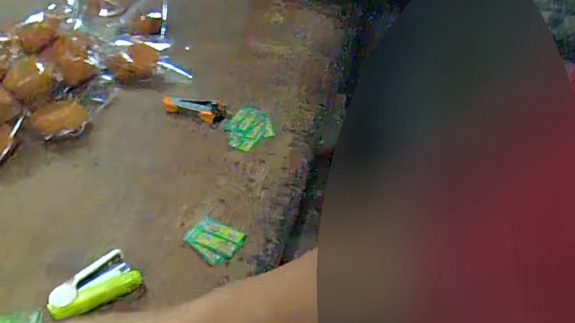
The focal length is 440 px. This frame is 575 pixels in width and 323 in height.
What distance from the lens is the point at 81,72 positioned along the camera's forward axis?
71.5cm

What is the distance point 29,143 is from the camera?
2.010ft

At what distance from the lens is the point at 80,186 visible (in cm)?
63.8

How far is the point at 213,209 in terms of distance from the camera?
55.3 cm

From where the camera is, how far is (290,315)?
373 millimetres

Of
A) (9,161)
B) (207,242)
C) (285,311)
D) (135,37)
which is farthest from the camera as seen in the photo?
(135,37)

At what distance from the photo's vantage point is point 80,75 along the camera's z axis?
0.72 meters

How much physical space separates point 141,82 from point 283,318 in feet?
1.71

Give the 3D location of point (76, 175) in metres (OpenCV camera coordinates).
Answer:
(-0.306, 0.020, 0.632)

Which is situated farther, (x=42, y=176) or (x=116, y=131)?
(x=116, y=131)

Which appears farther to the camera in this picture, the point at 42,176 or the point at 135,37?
the point at 135,37

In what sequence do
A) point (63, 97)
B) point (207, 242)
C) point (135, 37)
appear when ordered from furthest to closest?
point (135, 37) → point (63, 97) → point (207, 242)

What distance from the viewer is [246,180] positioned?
588 millimetres

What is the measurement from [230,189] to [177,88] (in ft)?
0.98

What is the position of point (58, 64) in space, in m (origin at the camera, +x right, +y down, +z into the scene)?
(-0.364, -0.154, 0.693)

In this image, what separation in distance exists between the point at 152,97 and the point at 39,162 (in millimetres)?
197

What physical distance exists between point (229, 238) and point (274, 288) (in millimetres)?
141

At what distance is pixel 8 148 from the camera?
60.1 cm

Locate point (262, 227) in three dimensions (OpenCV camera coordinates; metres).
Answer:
(-0.030, 0.080, 0.527)

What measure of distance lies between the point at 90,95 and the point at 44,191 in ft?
0.55

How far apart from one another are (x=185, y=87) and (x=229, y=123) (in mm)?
165

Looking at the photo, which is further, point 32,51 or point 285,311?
point 32,51

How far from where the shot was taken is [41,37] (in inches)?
26.81
